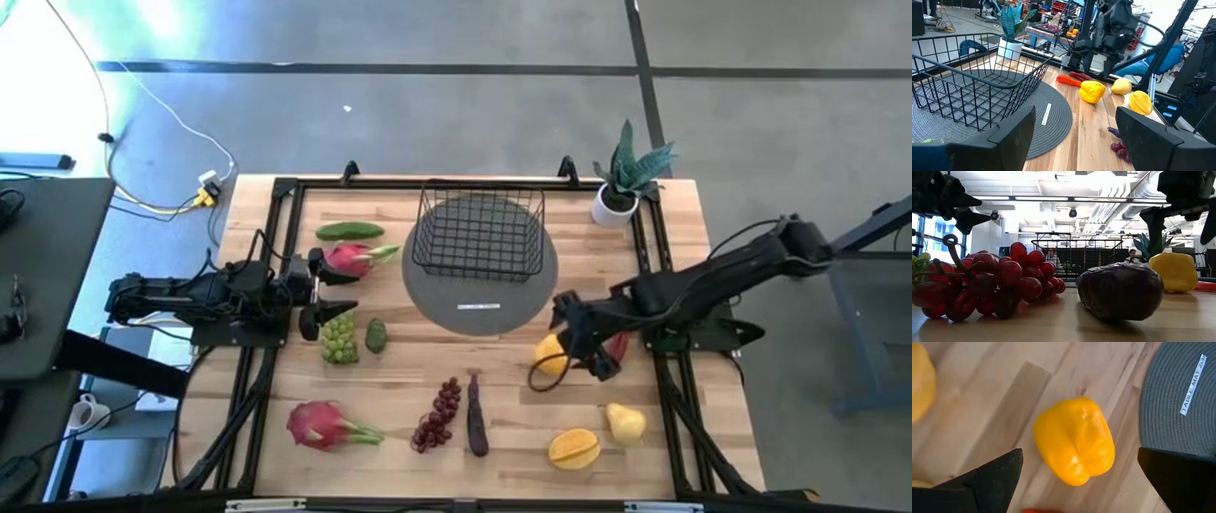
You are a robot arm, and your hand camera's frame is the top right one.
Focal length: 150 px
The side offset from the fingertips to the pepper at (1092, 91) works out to 7.4 cm to the right.
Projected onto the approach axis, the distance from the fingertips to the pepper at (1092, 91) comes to 36.1 cm.
